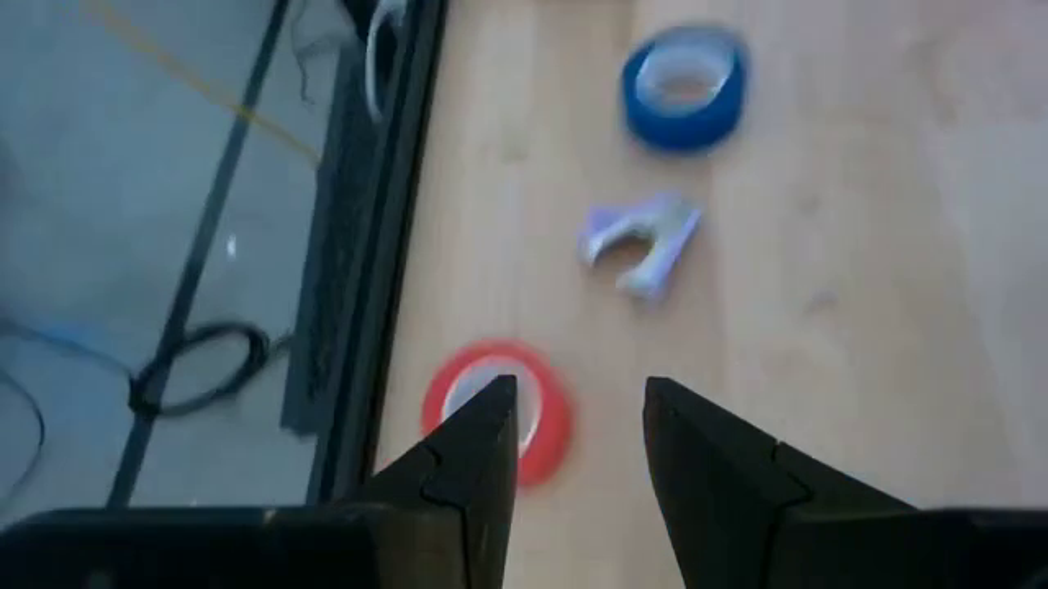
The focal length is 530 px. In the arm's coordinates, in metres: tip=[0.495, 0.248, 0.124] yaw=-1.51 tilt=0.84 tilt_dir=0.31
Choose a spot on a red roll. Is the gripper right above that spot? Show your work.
Red roll: at (541, 429)
Where the gripper would land: (635, 473)
Gap right in the image ≈ -0.033 m
Gap up in the image ≈ 0.014 m
Image right, in the arm's axes = (cos(yaw), sin(yaw)) = (cos(-1.51), sin(-1.51)) = (0.061, -0.998)
Image up, in the arm's axes = (-sin(yaw), cos(yaw)) = (0.998, 0.061)
Move = gap right × image right + gap up × image up = -0.033 × (0.061, -0.998) + 0.014 × (0.998, 0.061) = (0.012, 0.034) m
Target = tip + move = (0.495, 0.248) + (0.012, 0.034) = (0.507, 0.282) m
Length of the move = √(0.012² + 0.034²) = 0.036 m
Lined up (within 0.02 m)? 0.036 ≥ 0.02, so no
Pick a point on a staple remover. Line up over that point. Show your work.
Staple remover: at (668, 236)
Where the gripper would land: (635, 473)
Gap right in the image ≈ 0.024 m
Gap up in the image ≈ 0.096 m
Image right, in the arm's axes = (cos(yaw), sin(yaw)) = (cos(-1.51), sin(-1.51)) = (0.061, -0.998)
Image up, in the arm's axes = (-sin(yaw), cos(yaw)) = (0.998, 0.061)
Move = gap right × image right + gap up × image up = 0.024 × (0.061, -0.998) + 0.096 × (0.998, 0.061) = (0.097, -0.018) m
Target = tip + move = (0.495, 0.248) + (0.097, -0.018) = (0.592, 0.230) m
Length of the move = √(0.097² + (-0.018)²) = 0.099 m
Lined up already (within 0.02 m)? 0.099 ≥ 0.02, so no
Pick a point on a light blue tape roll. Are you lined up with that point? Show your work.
Light blue tape roll: at (683, 85)
Where the gripper would land: (635, 473)
Gap right in the image ≈ 0.040 m
Gap up in the image ≈ 0.171 m
Image right, in the arm's axes = (cos(yaw), sin(yaw)) = (cos(-1.51), sin(-1.51)) = (0.061, -0.998)
Image up, in the arm's axes = (-sin(yaw), cos(yaw)) = (0.998, 0.061)
Move = gap right × image right + gap up × image up = 0.040 × (0.061, -0.998) + 0.171 × (0.998, 0.061) = (0.173, -0.029) m
Target = tip + move = (0.495, 0.248) + (0.173, -0.029) = (0.668, 0.219) m
Length of the move = √(0.173² + (-0.029)²) = 0.175 m
Lined up (within 0.02 m)? 0.175 ≥ 0.02, so no
